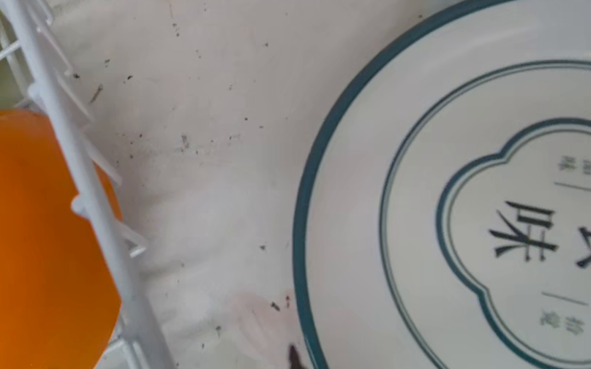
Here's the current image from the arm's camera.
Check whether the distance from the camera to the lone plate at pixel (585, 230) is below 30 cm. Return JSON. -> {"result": true}
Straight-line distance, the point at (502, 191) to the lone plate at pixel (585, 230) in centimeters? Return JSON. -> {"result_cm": 2.6}
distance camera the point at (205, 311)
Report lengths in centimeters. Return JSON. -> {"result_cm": 20.4}
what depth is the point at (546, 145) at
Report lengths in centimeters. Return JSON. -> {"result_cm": 19.9}
